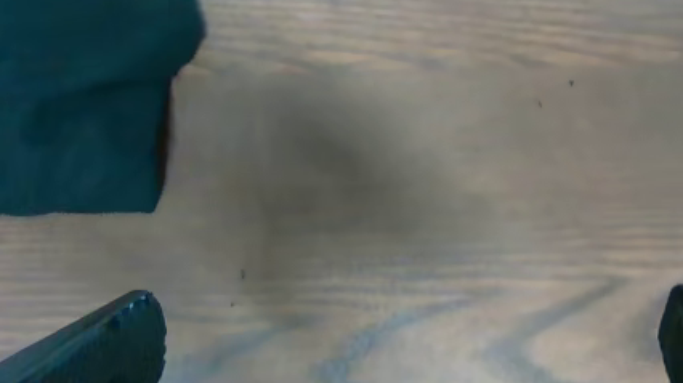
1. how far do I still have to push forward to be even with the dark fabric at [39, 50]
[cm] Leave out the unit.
24.3
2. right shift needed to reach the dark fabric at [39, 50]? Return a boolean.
false
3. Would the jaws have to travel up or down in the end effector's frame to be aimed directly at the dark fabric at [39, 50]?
down
